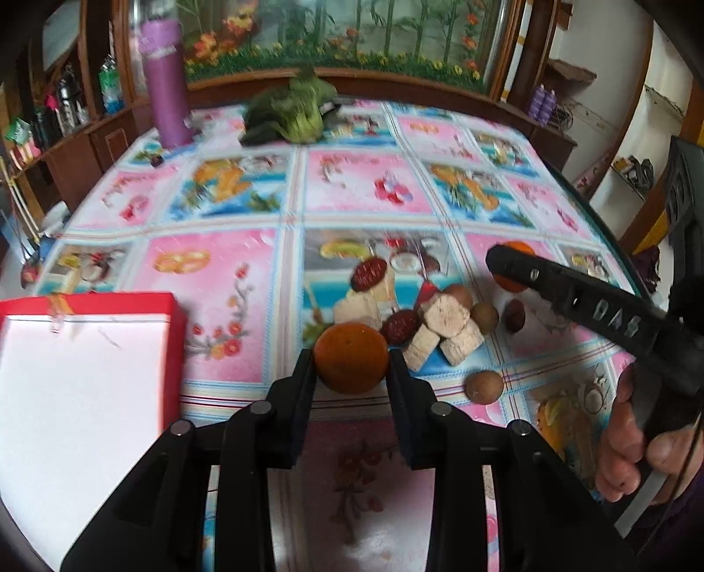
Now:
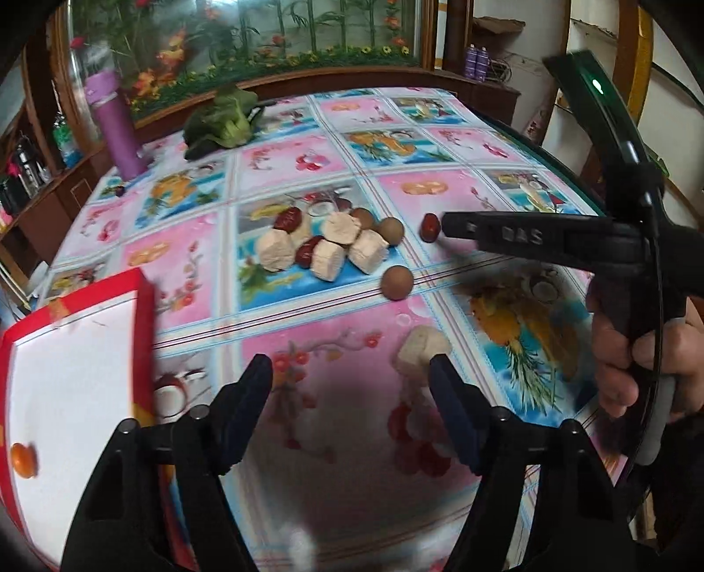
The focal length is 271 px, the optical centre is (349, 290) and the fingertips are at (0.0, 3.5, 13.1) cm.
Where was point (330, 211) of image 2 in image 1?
[417, 272]
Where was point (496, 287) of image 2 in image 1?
[559, 394]
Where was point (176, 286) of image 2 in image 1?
[216, 323]
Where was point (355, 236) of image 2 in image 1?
[459, 331]
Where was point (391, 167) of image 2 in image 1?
[478, 224]
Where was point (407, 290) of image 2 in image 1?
[494, 399]
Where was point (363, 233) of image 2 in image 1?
[466, 327]
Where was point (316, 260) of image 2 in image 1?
[412, 351]
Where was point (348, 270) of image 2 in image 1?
[435, 359]
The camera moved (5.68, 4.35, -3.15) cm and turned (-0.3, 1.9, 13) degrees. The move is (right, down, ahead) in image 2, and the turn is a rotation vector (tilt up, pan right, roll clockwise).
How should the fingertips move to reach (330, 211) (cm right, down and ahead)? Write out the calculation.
Match in image 1: (417, 272)
Lens distortion: small
With the camera's turn undone = (417, 272) rotated by (0.3, -1.9, -13) degrees = (402, 257)
Disparity in x = 402 - 330 = 72 px
Pixels from centre = 402 - 349 = 53 px
Depth = (focal length * move right - pixels from centre * move ahead) / disparity = (271 * 5.68 - 53 * (-3.15)) / 72 = (1539.28 - (-166.95)) / 72 = 1706.23 / 72 = 23.7 cm
Right of the camera: about -1.7 cm
Down from the camera: about -7.1 cm
Offset = (right, down, depth) - fingertips = (-1.7, -7.1, 23.7) - (0.0, 3.5, 13.1) = (-1.7, -10.6, 10.6) cm
Between the fingers? no
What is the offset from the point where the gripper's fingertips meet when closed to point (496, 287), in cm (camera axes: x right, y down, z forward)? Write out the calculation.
Match in image 1: (559, 394)
Lens distortion: too large to triangulate
Depth: about 18.6 cm
Right of the camera: about 11.2 cm
Down from the camera: about -0.2 cm
Offset = (right, down, depth) - fingertips = (11.2, -0.2, 18.6) - (0.0, 3.5, 13.1) = (11.2, -3.7, 5.5) cm
Between the fingers? no
